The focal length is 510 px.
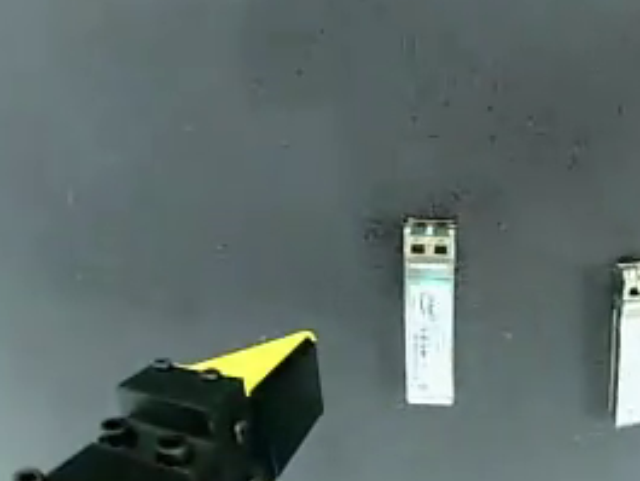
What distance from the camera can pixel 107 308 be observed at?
0.18 metres

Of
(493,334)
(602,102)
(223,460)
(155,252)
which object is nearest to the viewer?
(223,460)

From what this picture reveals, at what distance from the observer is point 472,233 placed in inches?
5.65

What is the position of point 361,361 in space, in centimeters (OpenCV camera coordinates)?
(1.1, 3.8, 16.0)

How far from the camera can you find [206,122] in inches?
6.17

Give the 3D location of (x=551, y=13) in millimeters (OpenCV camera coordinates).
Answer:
(65, -66, 125)

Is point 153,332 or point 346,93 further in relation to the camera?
point 153,332

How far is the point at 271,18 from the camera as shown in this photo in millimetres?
146

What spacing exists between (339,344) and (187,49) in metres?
0.10

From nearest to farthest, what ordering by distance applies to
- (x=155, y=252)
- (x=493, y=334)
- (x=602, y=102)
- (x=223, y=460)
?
1. (x=223, y=460)
2. (x=602, y=102)
3. (x=493, y=334)
4. (x=155, y=252)

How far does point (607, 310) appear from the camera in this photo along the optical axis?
13.8 cm

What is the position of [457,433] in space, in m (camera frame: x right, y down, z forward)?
(0.041, 0.066, 0.158)

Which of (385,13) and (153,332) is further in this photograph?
(153,332)

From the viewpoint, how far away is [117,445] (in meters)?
0.08

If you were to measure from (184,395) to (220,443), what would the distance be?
0.034ft

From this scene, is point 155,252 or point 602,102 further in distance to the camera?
point 155,252

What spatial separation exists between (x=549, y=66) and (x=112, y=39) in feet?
0.48

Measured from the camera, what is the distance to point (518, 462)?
0.16 meters

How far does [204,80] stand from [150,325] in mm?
85

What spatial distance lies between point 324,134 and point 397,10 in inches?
1.65

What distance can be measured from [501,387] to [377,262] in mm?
56

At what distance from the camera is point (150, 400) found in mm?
82

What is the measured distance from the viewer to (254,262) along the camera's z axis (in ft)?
0.53
